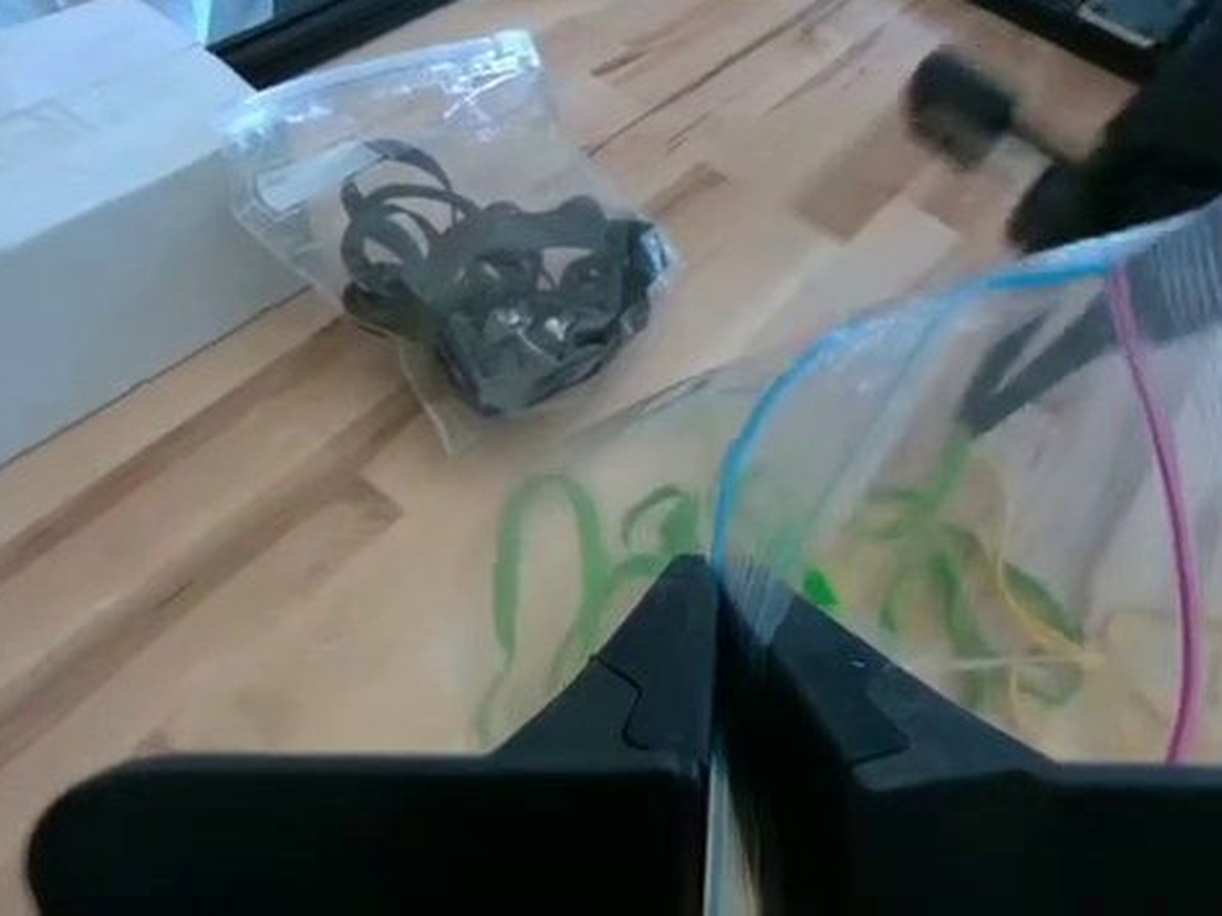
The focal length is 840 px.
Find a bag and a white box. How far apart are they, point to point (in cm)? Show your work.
Bag: pixel (419, 190), depth: about 31.4 cm
White box: pixel (22, 258), depth: about 25.0 cm
Offset across the image: about 11.3 cm
Depth offset = 31.4 - 25.0 = 6.4 cm
Straight-line distance = sqrt(offset across the image^2 + depth offset^2) = sqrt(11.3^2 + 6.4^2) = 13.0 cm
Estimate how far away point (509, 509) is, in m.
0.308
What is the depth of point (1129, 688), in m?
0.298
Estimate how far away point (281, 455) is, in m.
0.309
